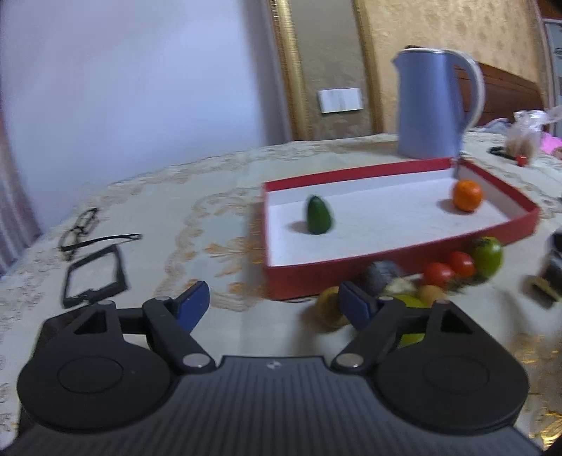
**How far does the green fruit near 319,219 extend at its longest? In centimetres, please. Just the number.**
3.9

**The green fruit near 319,219: how wide? In centimetres, please. Just the number.**
2.5

**Straight-line distance, the yellowish fruit near 326,307 to the green fruit near 319,219? In centimetres, please. Just the number.**
12.2

**Quick one: depth of the blue kettle near 434,121? In centimetres, please. Just the number.**
40.7

